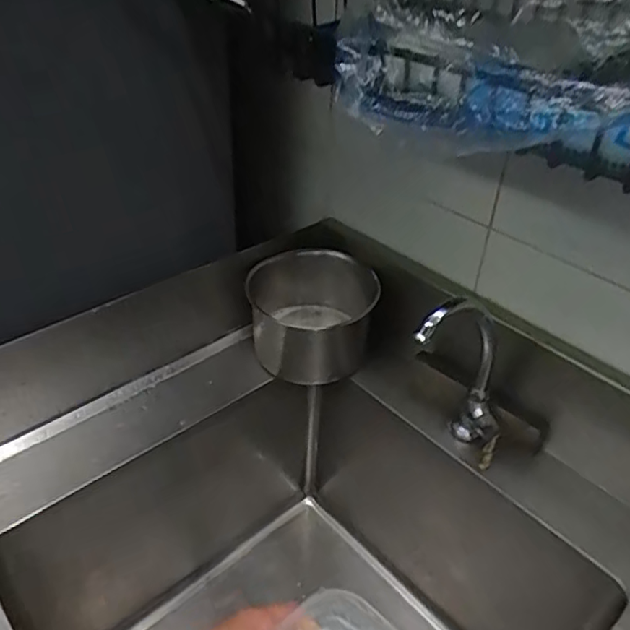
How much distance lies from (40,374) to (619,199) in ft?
2.407

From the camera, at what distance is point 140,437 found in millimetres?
759

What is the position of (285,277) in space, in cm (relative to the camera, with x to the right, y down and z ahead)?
(-4.7, -5.9, 92.2)

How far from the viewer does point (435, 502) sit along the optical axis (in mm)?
926

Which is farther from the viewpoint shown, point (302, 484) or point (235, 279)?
point (302, 484)

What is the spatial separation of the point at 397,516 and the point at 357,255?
461mm

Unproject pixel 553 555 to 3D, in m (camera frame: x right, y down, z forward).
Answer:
(0.324, 0.326, 0.785)

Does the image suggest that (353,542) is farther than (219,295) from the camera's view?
Yes

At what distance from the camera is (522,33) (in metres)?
0.379

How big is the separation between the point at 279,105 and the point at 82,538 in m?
0.654

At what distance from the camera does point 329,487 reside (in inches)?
43.42

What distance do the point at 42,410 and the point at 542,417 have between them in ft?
2.145

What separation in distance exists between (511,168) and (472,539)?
0.545 metres

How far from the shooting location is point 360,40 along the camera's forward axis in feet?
1.292

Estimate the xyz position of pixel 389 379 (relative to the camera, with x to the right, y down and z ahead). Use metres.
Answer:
(0.113, 0.099, 0.881)

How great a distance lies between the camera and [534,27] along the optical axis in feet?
1.230

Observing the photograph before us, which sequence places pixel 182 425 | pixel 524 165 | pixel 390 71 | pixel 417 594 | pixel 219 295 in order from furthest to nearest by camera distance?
pixel 417 594
pixel 219 295
pixel 182 425
pixel 524 165
pixel 390 71

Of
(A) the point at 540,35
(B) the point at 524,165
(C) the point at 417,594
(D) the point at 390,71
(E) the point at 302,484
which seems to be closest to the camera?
(A) the point at 540,35

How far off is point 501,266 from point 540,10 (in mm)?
420

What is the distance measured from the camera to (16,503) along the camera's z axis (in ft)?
2.260

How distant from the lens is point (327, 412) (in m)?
1.023

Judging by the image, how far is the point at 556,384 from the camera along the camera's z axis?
0.761 meters

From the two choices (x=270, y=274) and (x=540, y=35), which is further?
(x=270, y=274)
